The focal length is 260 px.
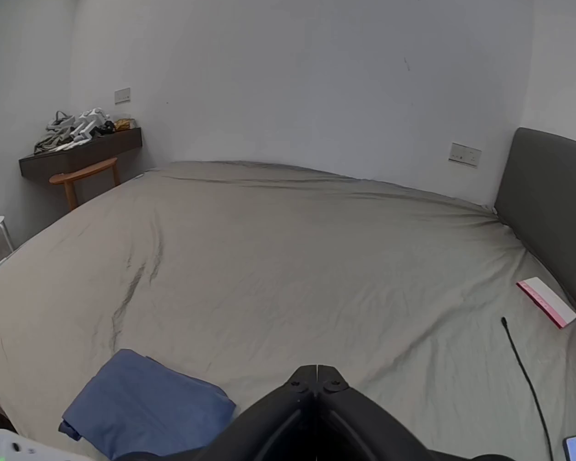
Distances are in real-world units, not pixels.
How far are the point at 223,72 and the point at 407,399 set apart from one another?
1.606m

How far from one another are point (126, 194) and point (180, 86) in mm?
773

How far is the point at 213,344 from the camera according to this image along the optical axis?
1.357ft

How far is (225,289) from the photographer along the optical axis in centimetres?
54.7

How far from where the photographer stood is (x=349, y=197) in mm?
1071

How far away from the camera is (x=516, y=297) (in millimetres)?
514

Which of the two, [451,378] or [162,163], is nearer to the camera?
[451,378]

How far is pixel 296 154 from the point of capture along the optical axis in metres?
1.393

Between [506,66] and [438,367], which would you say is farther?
[506,66]

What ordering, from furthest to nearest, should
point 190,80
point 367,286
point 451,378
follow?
1. point 190,80
2. point 367,286
3. point 451,378

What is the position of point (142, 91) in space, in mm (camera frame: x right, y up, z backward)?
(-997, 945, -1445)

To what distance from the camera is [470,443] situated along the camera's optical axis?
22.5cm

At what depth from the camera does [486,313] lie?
0.472 metres

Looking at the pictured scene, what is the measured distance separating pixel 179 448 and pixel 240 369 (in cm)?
16.7

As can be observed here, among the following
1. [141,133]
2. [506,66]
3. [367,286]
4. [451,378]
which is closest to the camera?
[451,378]

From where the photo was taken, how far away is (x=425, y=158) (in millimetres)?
1201

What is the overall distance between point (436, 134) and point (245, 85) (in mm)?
1036

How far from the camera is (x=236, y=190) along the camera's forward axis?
1095mm

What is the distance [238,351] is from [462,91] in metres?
1.443

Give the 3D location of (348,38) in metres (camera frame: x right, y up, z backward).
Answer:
(0.262, 0.964, -1.054)

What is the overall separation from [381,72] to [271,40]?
1.935 feet

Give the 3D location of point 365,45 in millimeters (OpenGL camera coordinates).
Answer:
(348, 927, -1046)

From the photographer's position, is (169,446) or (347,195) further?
(347,195)
